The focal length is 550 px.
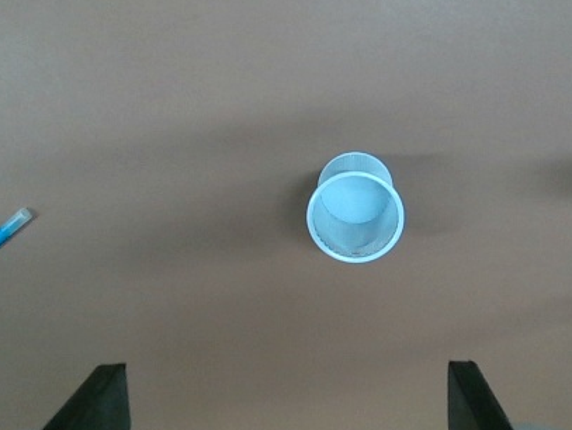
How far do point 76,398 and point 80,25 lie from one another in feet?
1.754

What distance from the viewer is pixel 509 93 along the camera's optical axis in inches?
21.37

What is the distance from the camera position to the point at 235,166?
604mm

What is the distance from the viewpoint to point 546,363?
626 millimetres

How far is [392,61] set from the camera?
54.9 centimetres

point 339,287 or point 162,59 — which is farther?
point 339,287

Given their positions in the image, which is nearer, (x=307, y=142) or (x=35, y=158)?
(x=307, y=142)

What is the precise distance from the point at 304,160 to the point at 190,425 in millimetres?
370

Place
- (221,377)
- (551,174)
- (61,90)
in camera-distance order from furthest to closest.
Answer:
1. (221,377)
2. (61,90)
3. (551,174)

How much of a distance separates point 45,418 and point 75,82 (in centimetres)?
43.2

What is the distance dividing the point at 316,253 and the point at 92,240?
0.862 ft

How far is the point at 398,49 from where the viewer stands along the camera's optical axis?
0.545 metres

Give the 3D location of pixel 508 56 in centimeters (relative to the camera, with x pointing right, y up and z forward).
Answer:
(22.8, 16.2, 53.2)

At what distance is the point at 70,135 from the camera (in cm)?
61.8

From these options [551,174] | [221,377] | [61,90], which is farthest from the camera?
[221,377]

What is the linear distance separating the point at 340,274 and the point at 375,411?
182mm

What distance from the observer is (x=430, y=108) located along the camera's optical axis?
55.8 cm

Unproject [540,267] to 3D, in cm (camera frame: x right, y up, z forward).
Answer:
(28.4, -5.9, 59.3)

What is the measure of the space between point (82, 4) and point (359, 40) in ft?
0.969

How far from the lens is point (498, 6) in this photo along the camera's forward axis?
519 mm

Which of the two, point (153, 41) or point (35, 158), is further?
point (35, 158)

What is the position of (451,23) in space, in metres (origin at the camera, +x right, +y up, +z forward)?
(0.169, 0.195, 0.530)

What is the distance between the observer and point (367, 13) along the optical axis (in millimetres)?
538
